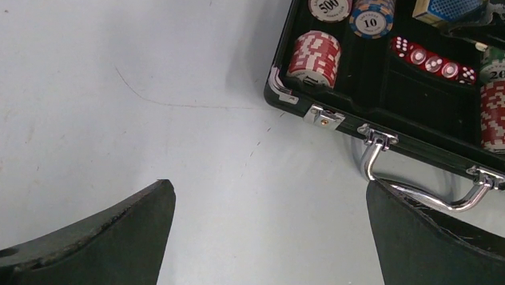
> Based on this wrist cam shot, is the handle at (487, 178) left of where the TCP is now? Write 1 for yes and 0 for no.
0
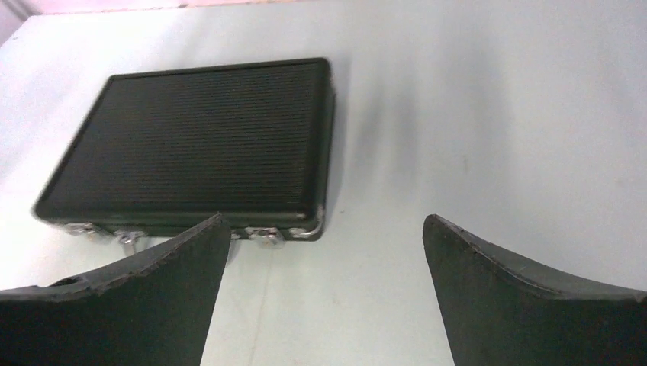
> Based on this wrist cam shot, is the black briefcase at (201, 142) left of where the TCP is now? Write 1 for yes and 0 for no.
1
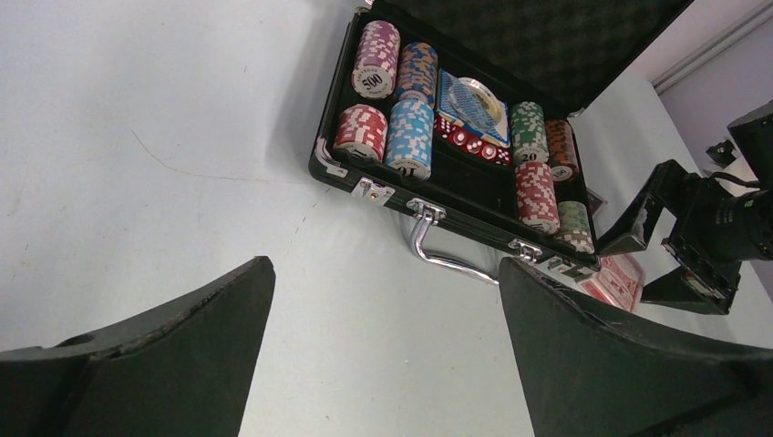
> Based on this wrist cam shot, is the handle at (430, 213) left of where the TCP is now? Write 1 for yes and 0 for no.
0
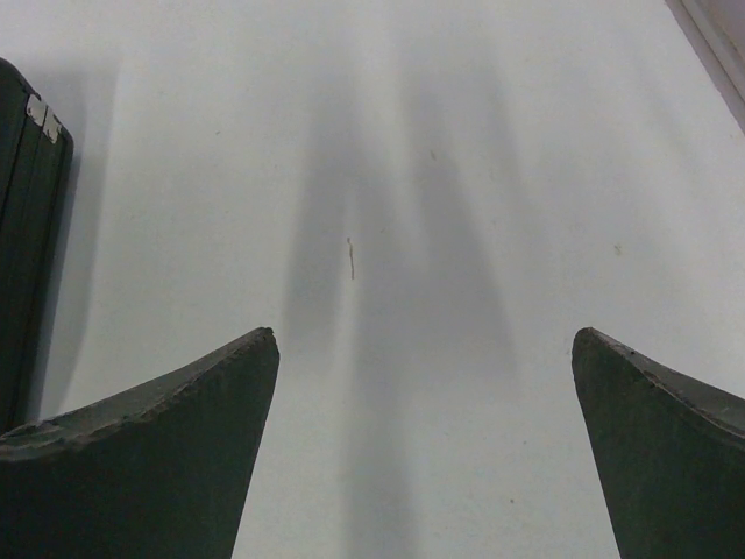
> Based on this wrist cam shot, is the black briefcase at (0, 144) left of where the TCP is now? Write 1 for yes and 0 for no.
1
